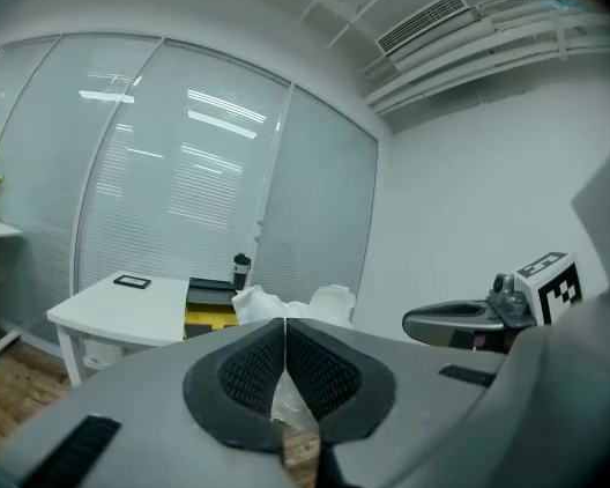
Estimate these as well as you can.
I'm trying to tell which is farther from the camera, the surface at x=229, y=207 or the surface at x=154, y=328.
A) the surface at x=154, y=328
B) the surface at x=229, y=207
B)
Which would the camera see as farther away: the surface at x=350, y=135 or the surface at x=194, y=243?
A) the surface at x=350, y=135
B) the surface at x=194, y=243
A)
Work out how far the surface at x=415, y=224 is from the camera's viewpoint.
A) 71.1 cm
B) 469.0 cm
C) 133.3 cm
D) 250.0 cm
C)
So how far away from us is the surface at x=300, y=228 in this picture?
A) 437.4 cm
B) 230.1 cm
C) 121.0 cm
C)
Estimate how far from the lens the surface at x=245, y=141 is.
A) 93.8 cm
B) 49.8 cm
C) 333.0 cm
D) 176.7 cm
A)
